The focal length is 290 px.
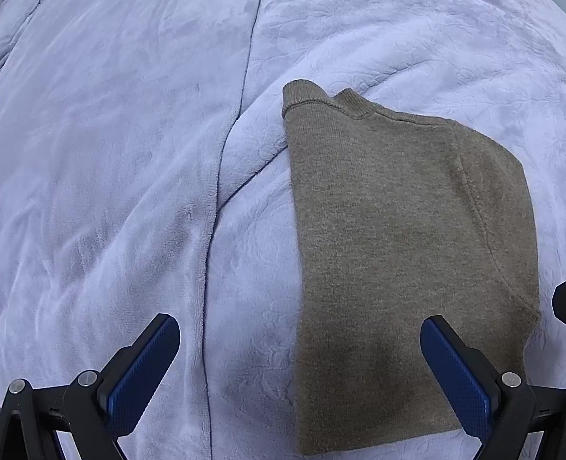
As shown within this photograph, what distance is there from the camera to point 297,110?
0.720ft

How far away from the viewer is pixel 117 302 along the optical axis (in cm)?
22.0

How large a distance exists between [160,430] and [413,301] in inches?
9.46

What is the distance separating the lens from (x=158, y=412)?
0.672 ft

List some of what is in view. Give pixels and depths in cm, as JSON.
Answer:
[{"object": "lavender plush blanket", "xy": [107, 174], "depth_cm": 25.8}, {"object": "small olive-brown knit sweater", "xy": [409, 251], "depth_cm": 19.3}]

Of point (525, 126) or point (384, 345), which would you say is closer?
point (384, 345)

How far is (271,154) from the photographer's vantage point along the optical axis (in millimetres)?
259

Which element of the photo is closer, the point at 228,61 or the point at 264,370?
the point at 264,370

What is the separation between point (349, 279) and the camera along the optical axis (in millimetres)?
184

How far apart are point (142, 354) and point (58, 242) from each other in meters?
0.253

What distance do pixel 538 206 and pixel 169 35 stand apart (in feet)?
1.571

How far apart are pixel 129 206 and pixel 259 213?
0.425 ft

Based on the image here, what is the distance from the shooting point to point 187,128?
0.271 metres

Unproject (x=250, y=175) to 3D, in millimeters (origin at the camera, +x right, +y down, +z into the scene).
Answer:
(-29, -49, 259)

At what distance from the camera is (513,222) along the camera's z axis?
0.194m

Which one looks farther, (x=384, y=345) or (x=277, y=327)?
(x=277, y=327)

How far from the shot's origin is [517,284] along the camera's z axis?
18.2cm

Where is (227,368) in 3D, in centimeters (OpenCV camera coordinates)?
(-4.7, 11.4, 21.9)
